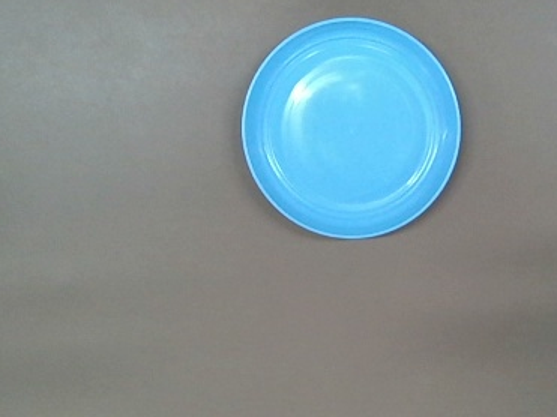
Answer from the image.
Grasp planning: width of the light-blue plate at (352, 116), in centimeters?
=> 19.6 centimeters.
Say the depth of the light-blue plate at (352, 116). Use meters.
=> 0.535 meters.
